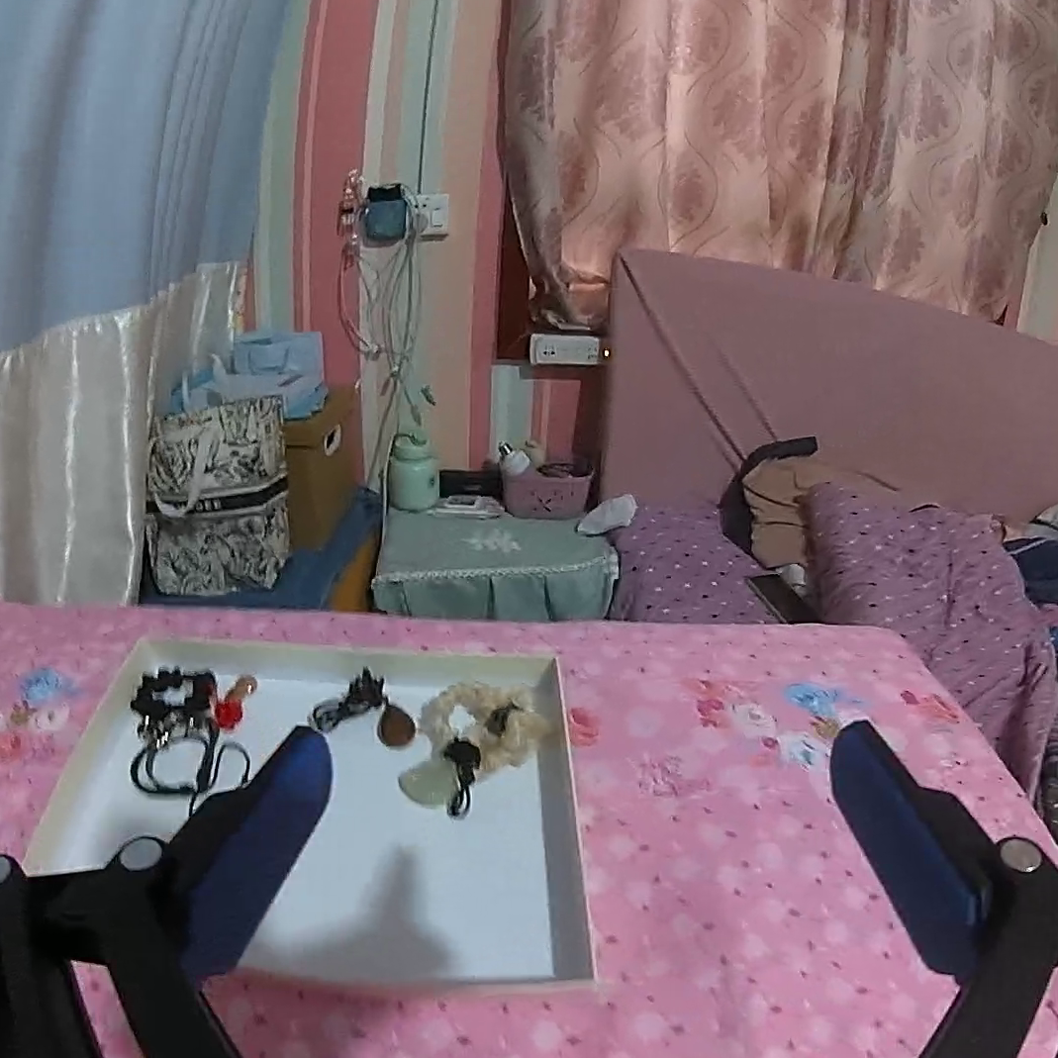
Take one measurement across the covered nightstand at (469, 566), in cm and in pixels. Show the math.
Physical size: about 44.9 cm
Edge pixels: (378, 561), (616, 574)
Apparent size = sqrt((616 - 378)^2 + (574 - 561)^2) = 238 px
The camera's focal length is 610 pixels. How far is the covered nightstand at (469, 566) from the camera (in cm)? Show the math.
Depth = focal length * physical size / apparent size = 610 * 44.9 / 238 = 115.1 cm
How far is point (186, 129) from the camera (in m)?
0.601
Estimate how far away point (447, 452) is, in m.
1.333
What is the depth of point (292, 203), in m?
1.011
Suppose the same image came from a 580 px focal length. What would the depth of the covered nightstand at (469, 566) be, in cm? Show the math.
Depth = focal length * physical size / apparent size = 580 * 44.9 / 238 = 109.4 cm
